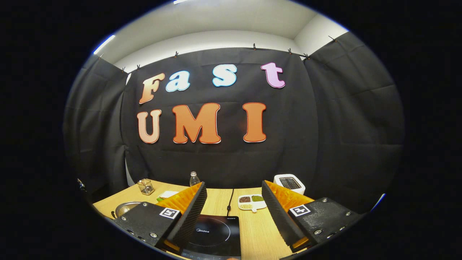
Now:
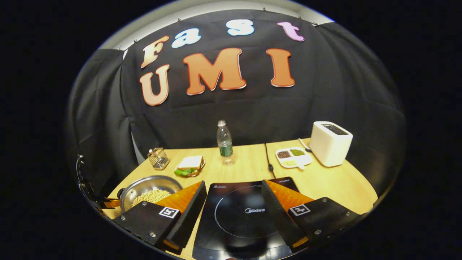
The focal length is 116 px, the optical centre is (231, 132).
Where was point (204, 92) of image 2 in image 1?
[187, 143]
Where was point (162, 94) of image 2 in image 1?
[154, 136]
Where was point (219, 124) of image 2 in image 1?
[191, 174]
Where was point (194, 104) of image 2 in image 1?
[178, 150]
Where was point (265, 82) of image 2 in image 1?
[238, 138]
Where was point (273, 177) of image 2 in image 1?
[227, 214]
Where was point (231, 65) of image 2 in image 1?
[210, 122]
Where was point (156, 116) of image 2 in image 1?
[147, 151]
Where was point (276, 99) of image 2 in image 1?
[246, 152]
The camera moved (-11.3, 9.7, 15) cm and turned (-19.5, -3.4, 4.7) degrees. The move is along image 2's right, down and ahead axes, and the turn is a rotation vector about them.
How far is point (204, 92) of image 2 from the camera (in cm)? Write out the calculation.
Match in image 1: (187, 143)
Lens distortion: too large to triangulate
Depth ~ 62.8 cm
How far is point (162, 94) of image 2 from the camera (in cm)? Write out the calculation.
Match in image 1: (154, 136)
Lens distortion: too large to triangulate
Depth ~ 62.3 cm
